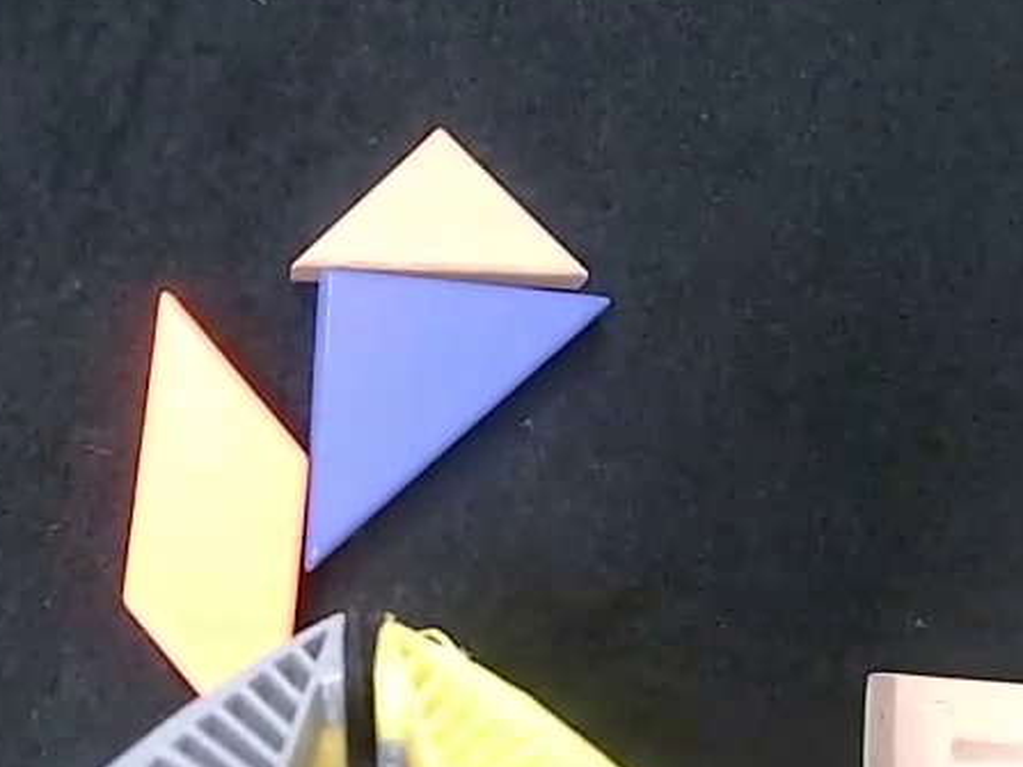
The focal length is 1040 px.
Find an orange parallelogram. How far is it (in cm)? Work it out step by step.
Location: (218, 502)
Endpoints: (135, 487), (304, 505)
Apparent size = √((304 − 135)² + (505 − 487)²) = 170 px
Actual size ≈ 2.6 cm
Depth = focal length × actual size / apparent size = 1040 × 2.6 / 170 = 15.9 cm
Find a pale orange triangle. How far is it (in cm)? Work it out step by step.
Location: (442, 211)
Endpoints: (439, 275), (443, 128)
Apparent size = √((443 − 439)² + (275 − 128)²) = 147 px
Actual size ≈ 2.4 cm
Depth = focal length × actual size / apparent size = 1040 × 2.4 / 147 = 17.0 cm
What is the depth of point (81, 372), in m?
0.164
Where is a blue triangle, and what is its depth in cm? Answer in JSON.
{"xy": [408, 397], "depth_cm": 16.4}
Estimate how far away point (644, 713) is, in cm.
16.9
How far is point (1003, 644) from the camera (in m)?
0.180
